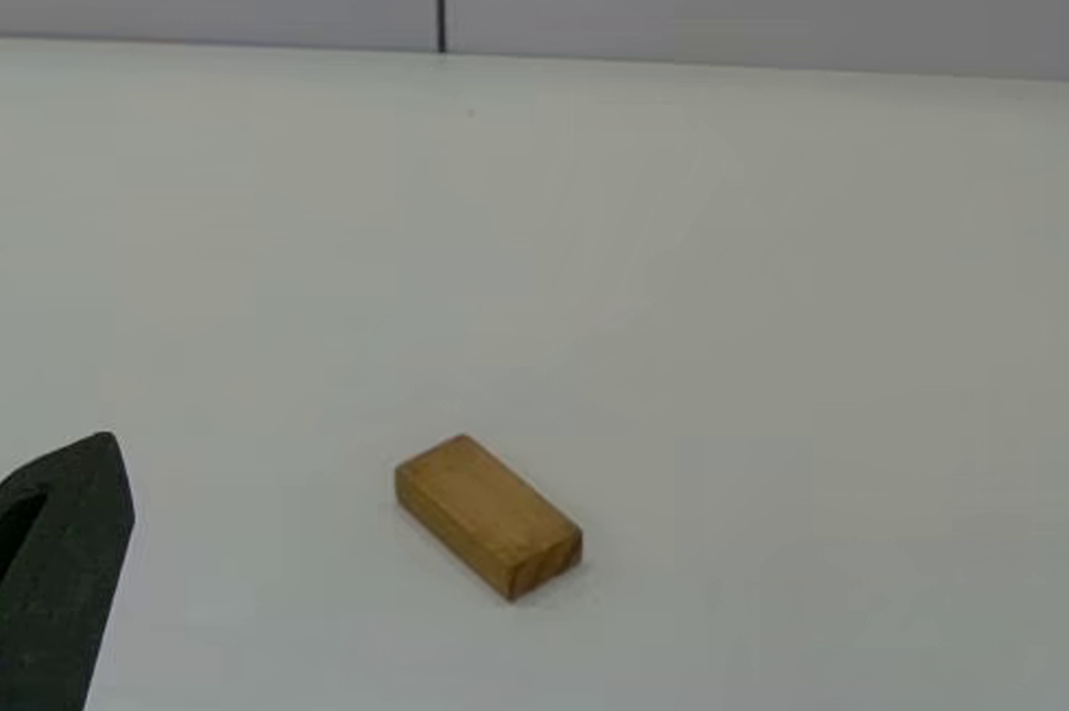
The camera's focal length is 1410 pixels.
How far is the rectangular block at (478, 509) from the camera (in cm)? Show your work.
Actual size ≈ 5.9 cm
Endpoints: (417, 456), (557, 577)
Size in the image = √((557 - 417)² + (577 - 456)²) = 185 px
Depth = focal length · actual size / size in the image = 1410 · 5.9 / 185 = 45.0 cm
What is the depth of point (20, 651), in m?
0.099
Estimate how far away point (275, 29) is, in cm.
72.0
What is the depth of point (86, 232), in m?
0.586
